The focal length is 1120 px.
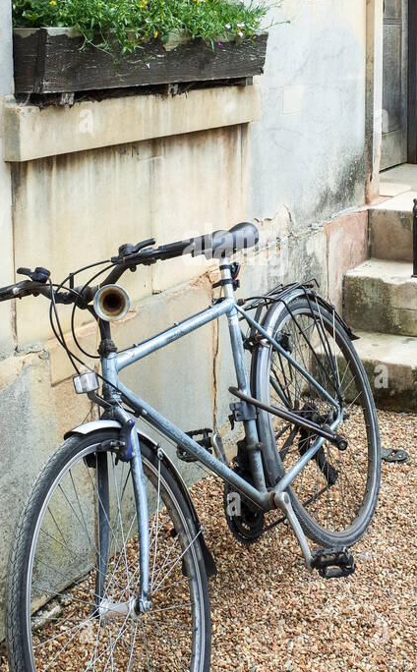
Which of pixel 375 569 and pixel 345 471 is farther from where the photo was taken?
pixel 345 471

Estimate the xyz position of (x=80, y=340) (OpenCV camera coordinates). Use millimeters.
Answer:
(-389, 13, 3408)

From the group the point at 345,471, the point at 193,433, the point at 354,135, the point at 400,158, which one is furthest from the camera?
the point at 400,158

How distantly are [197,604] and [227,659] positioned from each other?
0.42 meters

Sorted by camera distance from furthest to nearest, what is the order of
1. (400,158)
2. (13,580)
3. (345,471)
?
(400,158) > (345,471) > (13,580)

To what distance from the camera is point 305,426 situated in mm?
3612

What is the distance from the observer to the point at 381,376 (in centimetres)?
505

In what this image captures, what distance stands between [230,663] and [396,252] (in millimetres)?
3079

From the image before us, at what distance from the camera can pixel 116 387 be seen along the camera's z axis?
2661 mm

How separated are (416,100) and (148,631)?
5.36m

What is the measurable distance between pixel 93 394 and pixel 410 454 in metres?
2.27

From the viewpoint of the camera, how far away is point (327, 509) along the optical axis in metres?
4.01

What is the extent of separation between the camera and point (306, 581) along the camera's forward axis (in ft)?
11.8

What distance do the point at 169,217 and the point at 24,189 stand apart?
900 mm

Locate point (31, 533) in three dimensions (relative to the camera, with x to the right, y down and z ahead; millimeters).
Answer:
(-371, 417, 2380)

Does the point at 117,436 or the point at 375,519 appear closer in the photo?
the point at 117,436

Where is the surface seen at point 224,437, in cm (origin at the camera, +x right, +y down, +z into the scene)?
(7, 41, 450)

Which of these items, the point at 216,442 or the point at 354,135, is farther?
the point at 354,135

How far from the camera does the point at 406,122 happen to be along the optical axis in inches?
297

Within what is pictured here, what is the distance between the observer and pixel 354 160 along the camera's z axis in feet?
18.8

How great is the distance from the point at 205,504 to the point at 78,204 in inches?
52.3

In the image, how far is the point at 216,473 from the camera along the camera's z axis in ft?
10.2

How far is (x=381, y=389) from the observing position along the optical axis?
5073 millimetres
